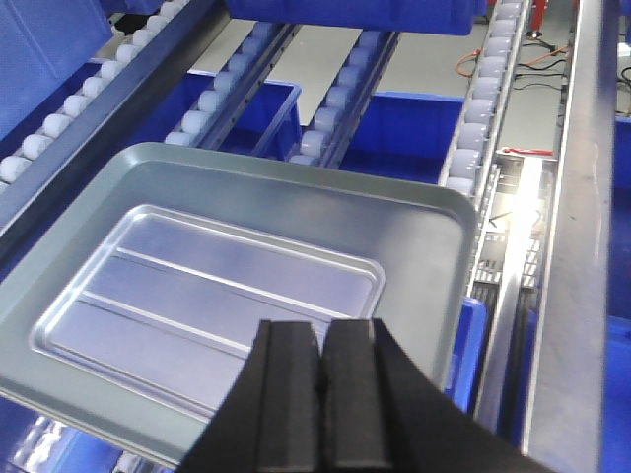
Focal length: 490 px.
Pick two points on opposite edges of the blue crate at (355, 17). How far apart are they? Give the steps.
Real size ≈ 29.2 cm
Opposite edges: (234, 17), (473, 17)
Apparent size = 473 − 234 = 239 px
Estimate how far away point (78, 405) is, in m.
0.314
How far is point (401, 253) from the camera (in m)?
0.354
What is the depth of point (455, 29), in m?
0.532
